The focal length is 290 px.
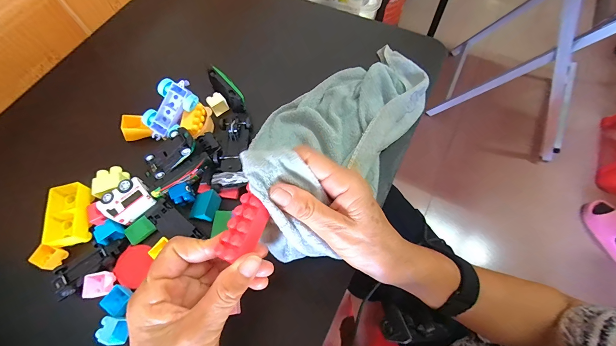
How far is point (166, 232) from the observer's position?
28.4 cm

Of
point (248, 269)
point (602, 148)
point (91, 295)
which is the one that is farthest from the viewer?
point (602, 148)

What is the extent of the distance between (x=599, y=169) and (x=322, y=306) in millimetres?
1318

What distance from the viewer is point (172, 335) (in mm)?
175

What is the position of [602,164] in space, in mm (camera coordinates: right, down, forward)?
(1111, -34, 1078)

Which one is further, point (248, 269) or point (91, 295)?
point (91, 295)

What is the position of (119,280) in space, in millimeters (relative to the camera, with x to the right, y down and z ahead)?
(-186, 106, 282)

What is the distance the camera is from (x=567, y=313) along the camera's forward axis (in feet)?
0.86

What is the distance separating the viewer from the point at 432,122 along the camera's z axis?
1222 millimetres

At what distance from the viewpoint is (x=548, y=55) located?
31.31 inches

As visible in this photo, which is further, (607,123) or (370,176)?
(607,123)

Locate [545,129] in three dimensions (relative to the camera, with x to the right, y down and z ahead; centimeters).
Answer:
(84.9, -15.7, 102.2)

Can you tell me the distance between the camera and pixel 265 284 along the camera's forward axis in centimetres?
21.5

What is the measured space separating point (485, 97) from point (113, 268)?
1329 mm

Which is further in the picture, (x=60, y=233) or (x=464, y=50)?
(x=464, y=50)

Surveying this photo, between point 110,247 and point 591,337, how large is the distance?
442 millimetres

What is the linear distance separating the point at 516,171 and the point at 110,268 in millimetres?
1375

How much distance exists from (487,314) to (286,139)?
0.887 feet

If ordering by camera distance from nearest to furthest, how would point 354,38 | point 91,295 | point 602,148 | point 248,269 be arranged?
point 248,269
point 91,295
point 354,38
point 602,148

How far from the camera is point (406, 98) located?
333mm

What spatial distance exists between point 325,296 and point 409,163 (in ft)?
3.68

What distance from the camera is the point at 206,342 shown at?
0.17 meters

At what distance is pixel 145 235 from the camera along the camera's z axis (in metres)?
0.30
